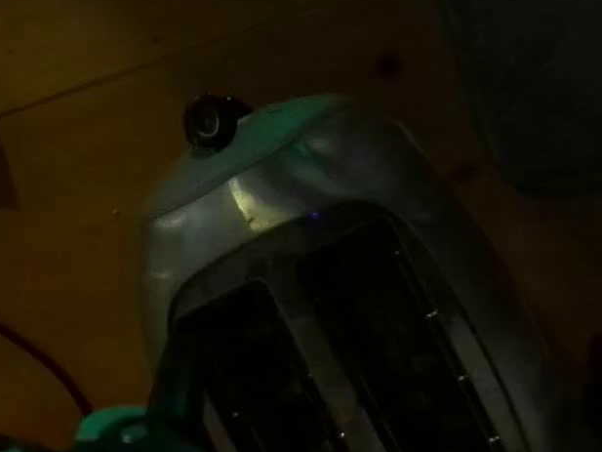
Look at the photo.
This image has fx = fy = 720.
Pick the nearer of point x=183, y=307 and point x=38, y=151.
point x=183, y=307

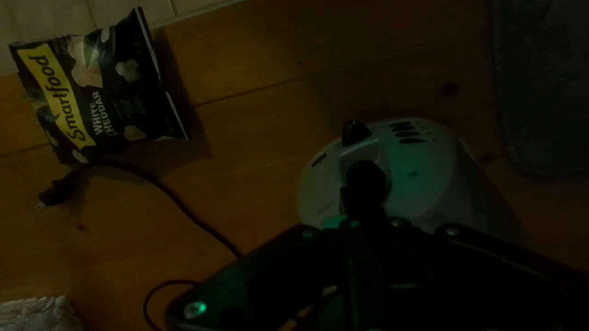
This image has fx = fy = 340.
Pick the nearer of point x=391, y=200 and point x=124, y=200.
point x=391, y=200

